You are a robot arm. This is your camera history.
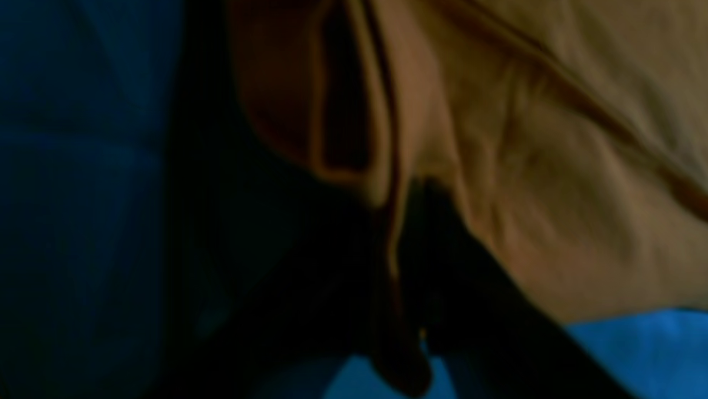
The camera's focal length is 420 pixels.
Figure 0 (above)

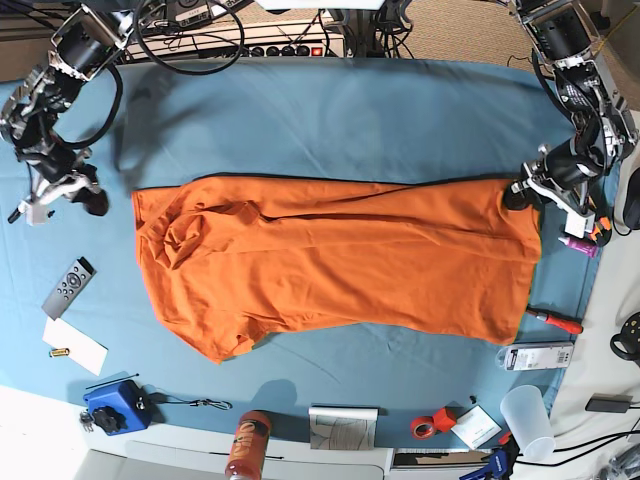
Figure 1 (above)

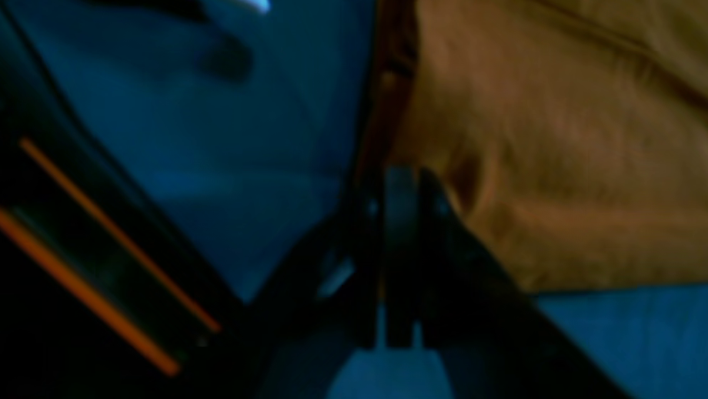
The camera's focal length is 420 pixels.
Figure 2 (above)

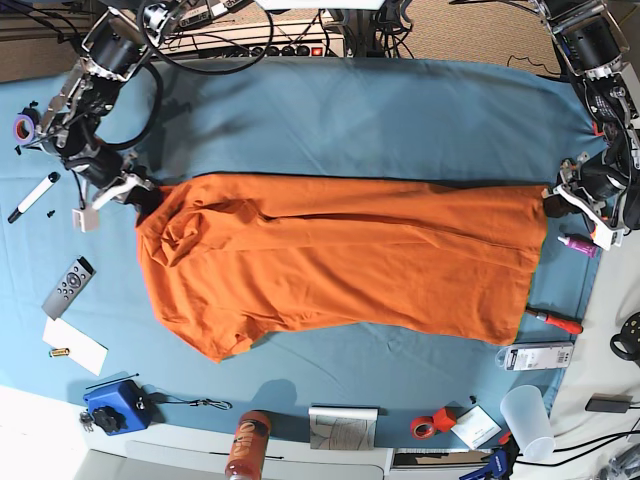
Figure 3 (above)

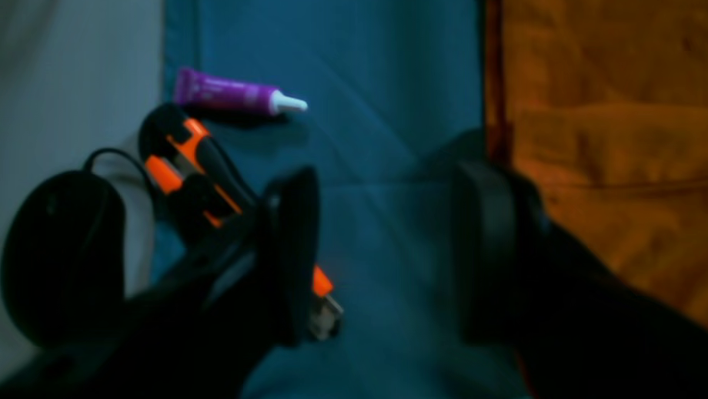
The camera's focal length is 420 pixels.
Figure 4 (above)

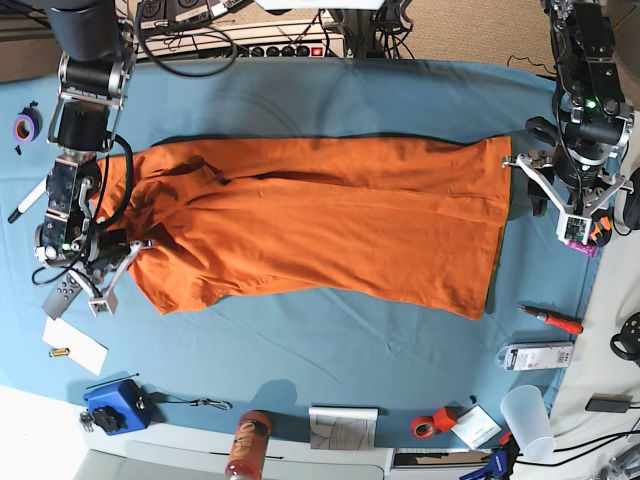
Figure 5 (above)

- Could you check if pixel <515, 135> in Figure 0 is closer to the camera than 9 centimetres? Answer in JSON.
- {"value": false}
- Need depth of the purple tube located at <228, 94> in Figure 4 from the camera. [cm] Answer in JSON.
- {"value_cm": 24.2}
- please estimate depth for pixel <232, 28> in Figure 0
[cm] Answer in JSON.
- {"value_cm": 10.1}
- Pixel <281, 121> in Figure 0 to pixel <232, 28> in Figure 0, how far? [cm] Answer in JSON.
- {"value_cm": 2.2}
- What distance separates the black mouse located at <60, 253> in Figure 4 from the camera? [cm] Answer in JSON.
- {"value_cm": 25.5}
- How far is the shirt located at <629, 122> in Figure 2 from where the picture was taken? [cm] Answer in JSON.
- {"value_cm": 16.2}
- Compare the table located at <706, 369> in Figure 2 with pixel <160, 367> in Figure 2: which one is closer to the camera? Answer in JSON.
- {"value": "pixel <160, 367> in Figure 2"}
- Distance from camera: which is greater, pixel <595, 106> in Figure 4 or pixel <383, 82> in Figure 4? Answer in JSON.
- {"value": "pixel <383, 82> in Figure 4"}
